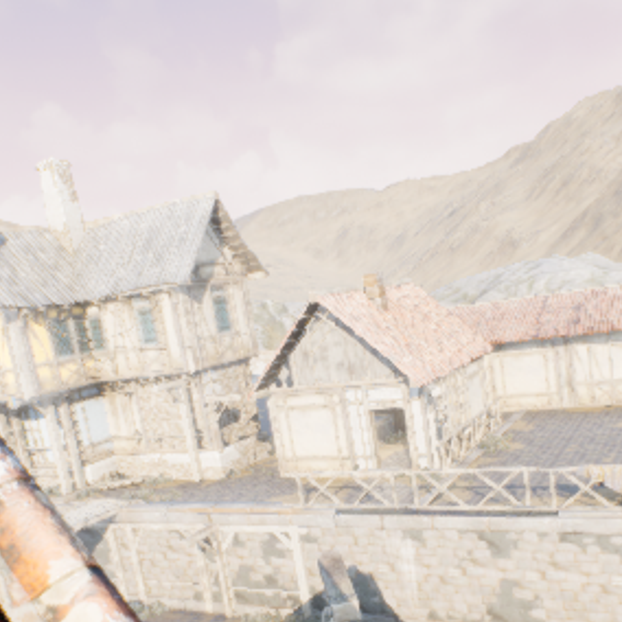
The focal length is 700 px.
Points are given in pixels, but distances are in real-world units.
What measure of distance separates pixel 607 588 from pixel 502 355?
1442 cm

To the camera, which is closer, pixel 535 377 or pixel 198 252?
pixel 198 252

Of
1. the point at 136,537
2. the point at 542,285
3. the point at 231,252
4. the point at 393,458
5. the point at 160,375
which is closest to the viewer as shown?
the point at 136,537

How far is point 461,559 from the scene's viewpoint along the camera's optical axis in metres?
16.9

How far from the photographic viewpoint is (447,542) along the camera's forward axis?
1704 cm

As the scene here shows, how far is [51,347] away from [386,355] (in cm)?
1229

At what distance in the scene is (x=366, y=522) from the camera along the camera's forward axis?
59.1ft

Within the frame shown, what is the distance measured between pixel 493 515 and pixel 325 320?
841 centimetres

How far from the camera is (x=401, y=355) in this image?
2089 cm

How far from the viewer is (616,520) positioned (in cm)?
1487

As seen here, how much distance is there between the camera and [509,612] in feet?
53.7

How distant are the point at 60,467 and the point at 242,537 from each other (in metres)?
8.76

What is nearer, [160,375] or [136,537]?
[136,537]

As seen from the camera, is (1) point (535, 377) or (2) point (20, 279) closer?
(2) point (20, 279)

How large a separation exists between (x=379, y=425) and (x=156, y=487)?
8581 mm

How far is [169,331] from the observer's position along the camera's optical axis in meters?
24.9

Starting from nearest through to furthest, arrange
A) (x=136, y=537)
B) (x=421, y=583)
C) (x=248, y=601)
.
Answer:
(x=421, y=583) → (x=248, y=601) → (x=136, y=537)

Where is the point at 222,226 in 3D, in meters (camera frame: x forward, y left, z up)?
(26.78, 3.17, 2.87)

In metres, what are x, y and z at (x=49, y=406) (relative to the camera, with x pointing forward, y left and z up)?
(25.40, 9.30, -3.57)

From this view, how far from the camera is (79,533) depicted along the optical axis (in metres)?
23.7

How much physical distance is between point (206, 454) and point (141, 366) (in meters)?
3.94

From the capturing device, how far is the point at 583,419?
25232mm

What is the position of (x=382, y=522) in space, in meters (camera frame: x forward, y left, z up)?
(17.79, -1.90, -5.63)
